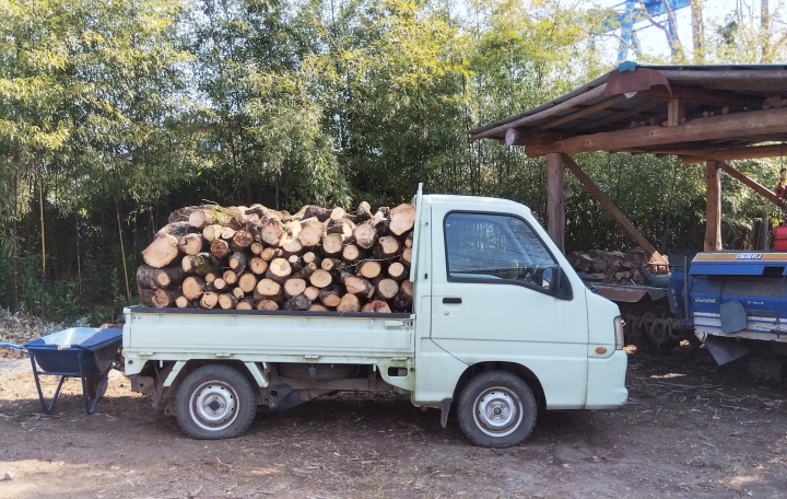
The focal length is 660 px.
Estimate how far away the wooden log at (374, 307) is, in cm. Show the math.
Edge pixels: (361, 309), (391, 310)
Physical size ≈ 22.9 cm
Apparent size = √((391 - 361)² + (310 - 309)²) = 30 px
Depth = focal length × physical size / apparent size = 660 × 22.9 / 30 = 503.8 cm
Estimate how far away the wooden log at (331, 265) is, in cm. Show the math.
Edge pixels: (320, 263), (343, 264)
Physical size ≈ 17.8 cm
Apparent size = √((343 - 320)² + (264 - 263)²) = 23 px
Depth = focal length × physical size / apparent size = 660 × 17.8 / 23 = 510.8 cm
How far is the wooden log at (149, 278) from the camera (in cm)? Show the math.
Edge pixels: (136, 271), (160, 271)
Physical size ≈ 18.1 cm
Apparent size = 160 - 136 = 24 px
Depth = focal length × physical size / apparent size = 660 × 18.1 / 24 = 497.8 cm
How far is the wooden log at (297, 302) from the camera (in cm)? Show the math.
Edge pixels: (285, 303), (311, 303)
Physical size ≈ 19.8 cm
Apparent size = 311 - 285 = 26 px
Depth = focal length × physical size / apparent size = 660 × 19.8 / 26 = 502.6 cm
